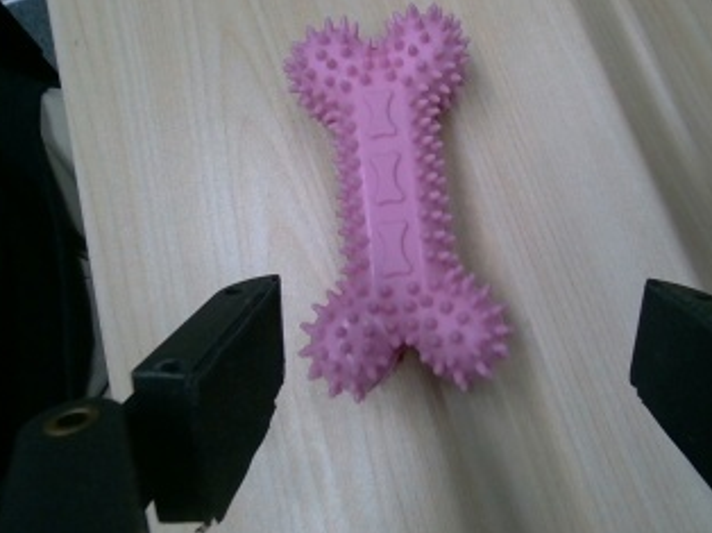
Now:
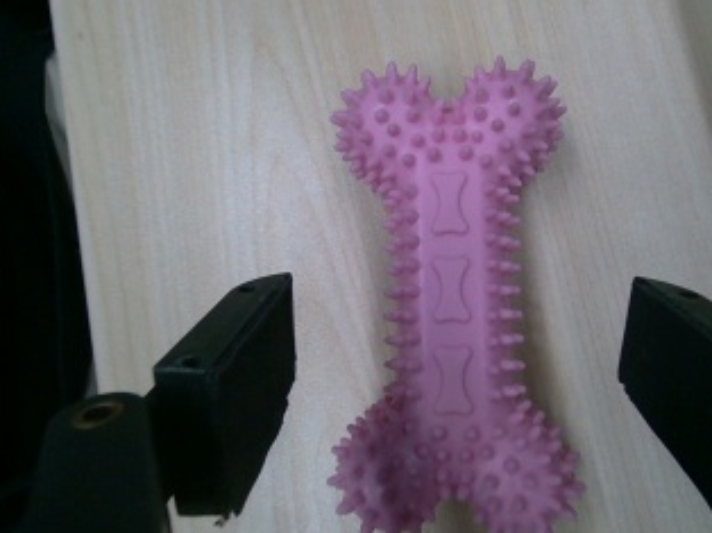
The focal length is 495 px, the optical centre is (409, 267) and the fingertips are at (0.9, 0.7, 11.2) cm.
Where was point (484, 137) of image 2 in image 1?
[403, 61]
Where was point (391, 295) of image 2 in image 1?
[339, 197]
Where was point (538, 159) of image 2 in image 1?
[451, 79]
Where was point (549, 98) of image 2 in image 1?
[455, 31]
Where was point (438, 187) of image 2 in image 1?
[370, 102]
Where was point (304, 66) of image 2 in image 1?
[264, 46]
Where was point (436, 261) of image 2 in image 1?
[373, 158]
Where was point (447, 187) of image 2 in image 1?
[377, 101]
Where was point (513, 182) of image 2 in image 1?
[433, 97]
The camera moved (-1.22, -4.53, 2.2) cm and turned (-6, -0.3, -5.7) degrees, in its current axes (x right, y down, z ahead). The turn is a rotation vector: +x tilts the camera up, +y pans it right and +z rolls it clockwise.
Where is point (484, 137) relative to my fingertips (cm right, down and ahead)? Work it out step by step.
Same point in image 1: (403, 61)
Lens distortion: small
With the camera's turn undone = (403, 61) rotated by (6, 0.3, 5.7) degrees = (430, -2)
Shift in y = -2 - 137 = -139 px
Pixels from centre = -2 - 267 = -269 px
Depth = (focal length * move down - pixels from centre * move ahead) / shift = (495 * (-4.53) - (-269) * 2.2) / (-139) = (-2242.35 - (-591.8)) / (-139) = -1650.55 / (-139) = 11.9 cm
Right of the camera = (x - centre x) * depth / focal length = (484 - 409) * 11.9 / 495 = 1.8 cm
Down from the camera = (y - centre y) * depth / focal length = (137 - 267) * 11.9 / 495 = -3.1 cm
Offset = (right, down, depth) - fingertips = (1.8, -3.1, 11.9) - (0.9, 0.7, 11.2) = (0.9, -3.8, 0.7) cm
Between the fingers? no
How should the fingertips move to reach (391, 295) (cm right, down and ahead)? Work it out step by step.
Same point in image 1: (339, 197)
Lens distortion: small
With the camera's turn undone = (339, 197) rotated by (6, 0.3, 5.7) degrees = (350, 137)
Shift in y = 137 - 295 = -158 px
Pixels from centre = 137 - 267 = -130 px
Depth = (focal length * move down - pixels from centre * move ahead) / shift = (495 * (-4.53) - (-130) * 2.2) / (-158) = (-2242.35 - (-286)) / (-158) = -1956.35 / (-158) = 12.4 cm
Right of the camera = (x - centre x) * depth / focal length = (391 - 409) * 12.4 / 495 = -0.5 cm
Down from the camera = (y - centre y) * depth / focal length = (295 - 267) * 12.4 / 495 = 0.7 cm
Offset = (right, down, depth) - fingertips = (-0.5, 0.7, 12.4) - (0.9, 0.7, 11.2) = (-1.4, 0.0, 1.2) cm
Between the fingers? maybe
